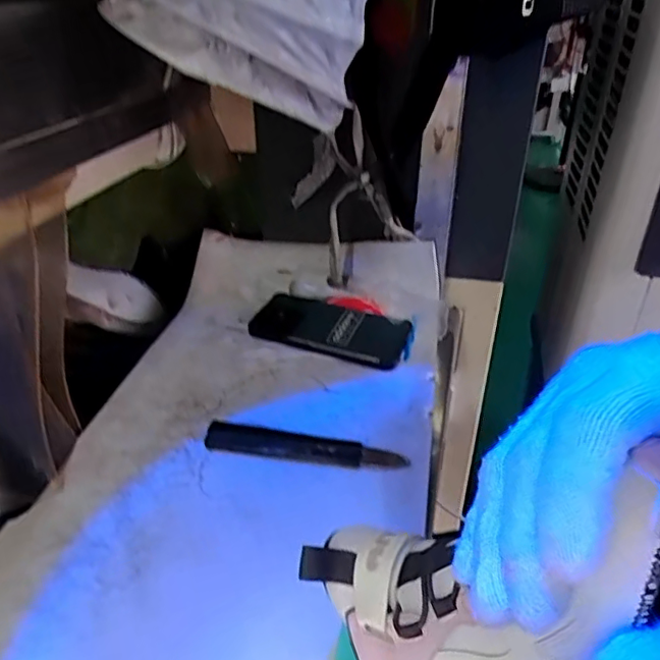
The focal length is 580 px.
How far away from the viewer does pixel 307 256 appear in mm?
711

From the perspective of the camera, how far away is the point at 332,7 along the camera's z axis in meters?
0.421

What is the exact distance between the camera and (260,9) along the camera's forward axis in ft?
1.323

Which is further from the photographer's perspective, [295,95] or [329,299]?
[329,299]

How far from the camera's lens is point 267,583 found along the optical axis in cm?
39.6

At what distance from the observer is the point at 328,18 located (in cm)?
42.6

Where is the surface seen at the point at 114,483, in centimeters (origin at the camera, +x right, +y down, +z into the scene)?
(-17.0, 12.1, 46.0)

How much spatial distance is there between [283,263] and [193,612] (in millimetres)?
424

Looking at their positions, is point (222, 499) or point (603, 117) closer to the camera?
point (222, 499)

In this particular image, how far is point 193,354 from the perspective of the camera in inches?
23.56

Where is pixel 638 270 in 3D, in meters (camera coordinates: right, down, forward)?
(0.379, -0.073, 0.719)

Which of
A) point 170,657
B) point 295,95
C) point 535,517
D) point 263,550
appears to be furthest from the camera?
point 295,95

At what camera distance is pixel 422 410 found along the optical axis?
21.20 inches

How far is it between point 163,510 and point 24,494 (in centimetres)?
10.1

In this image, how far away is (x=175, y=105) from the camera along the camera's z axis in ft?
1.891

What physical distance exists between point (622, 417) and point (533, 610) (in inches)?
2.72

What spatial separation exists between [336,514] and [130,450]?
18.2 cm

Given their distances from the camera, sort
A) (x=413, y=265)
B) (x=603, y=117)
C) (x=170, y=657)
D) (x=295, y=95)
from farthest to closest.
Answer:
(x=603, y=117) > (x=413, y=265) > (x=295, y=95) > (x=170, y=657)

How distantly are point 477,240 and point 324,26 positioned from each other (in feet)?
1.614

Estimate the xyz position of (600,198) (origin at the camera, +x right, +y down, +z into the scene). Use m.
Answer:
(0.339, -0.165, 0.732)

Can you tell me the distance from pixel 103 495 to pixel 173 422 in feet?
0.304

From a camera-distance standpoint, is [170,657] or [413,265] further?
[413,265]

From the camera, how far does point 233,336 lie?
0.628 meters
